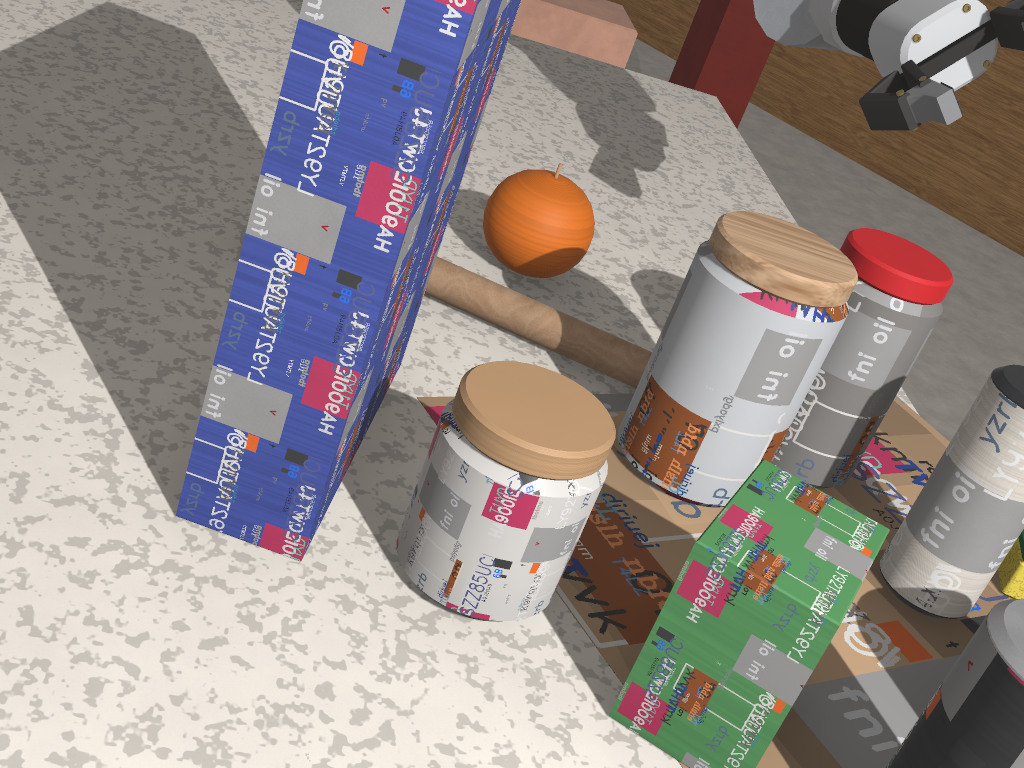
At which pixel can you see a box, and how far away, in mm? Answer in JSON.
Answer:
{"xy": [748, 621], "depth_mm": 501}

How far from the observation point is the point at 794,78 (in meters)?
4.38

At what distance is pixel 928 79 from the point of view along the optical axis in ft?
2.47

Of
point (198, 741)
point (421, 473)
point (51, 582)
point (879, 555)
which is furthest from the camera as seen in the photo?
point (879, 555)

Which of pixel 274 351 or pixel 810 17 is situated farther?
pixel 810 17

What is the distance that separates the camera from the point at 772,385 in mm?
669

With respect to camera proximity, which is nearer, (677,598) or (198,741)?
(198,741)

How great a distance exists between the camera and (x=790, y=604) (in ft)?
1.61

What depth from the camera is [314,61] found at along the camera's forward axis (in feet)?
1.52

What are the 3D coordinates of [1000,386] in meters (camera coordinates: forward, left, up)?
(0.643, -0.241, -0.001)

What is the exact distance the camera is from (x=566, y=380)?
22.82 inches

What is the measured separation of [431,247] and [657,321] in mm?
293

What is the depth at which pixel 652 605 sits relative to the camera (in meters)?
0.62

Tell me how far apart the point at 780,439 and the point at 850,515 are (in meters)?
0.15

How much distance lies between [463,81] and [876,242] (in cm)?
32.0

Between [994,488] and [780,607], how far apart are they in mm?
212

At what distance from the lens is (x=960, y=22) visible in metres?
0.79

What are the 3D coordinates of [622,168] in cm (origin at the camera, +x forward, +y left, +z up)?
(115.3, -9.8, 19.1)
